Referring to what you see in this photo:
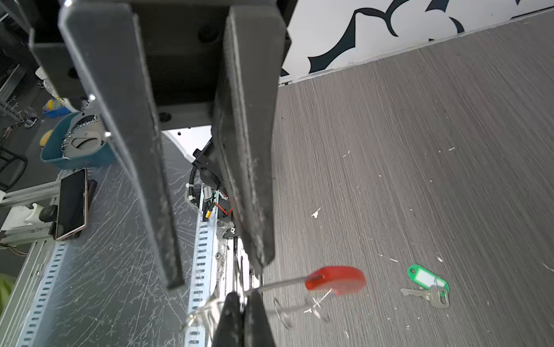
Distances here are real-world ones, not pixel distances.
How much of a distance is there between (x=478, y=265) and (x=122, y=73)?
473 millimetres

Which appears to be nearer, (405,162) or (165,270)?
(165,270)

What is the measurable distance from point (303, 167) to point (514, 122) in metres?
0.343

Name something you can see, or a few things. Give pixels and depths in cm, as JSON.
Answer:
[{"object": "green key", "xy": [428, 280], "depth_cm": 40.2}]

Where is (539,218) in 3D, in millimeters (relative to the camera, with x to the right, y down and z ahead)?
(348, 53, 412)

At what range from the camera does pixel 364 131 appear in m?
0.533

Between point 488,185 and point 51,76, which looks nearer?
point 51,76

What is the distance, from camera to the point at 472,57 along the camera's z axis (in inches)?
21.99

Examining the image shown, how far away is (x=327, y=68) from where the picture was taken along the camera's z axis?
0.705 metres

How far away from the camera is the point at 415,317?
1.268 ft

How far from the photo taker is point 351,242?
446mm

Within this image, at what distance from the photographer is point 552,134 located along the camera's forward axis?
1.507 feet

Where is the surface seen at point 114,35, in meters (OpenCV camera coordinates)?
(-0.050, -0.039, 0.072)

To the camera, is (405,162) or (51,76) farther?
(405,162)

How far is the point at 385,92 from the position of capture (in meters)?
0.565

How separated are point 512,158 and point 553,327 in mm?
213

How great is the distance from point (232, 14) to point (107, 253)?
0.598m

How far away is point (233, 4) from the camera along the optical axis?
0.298 ft
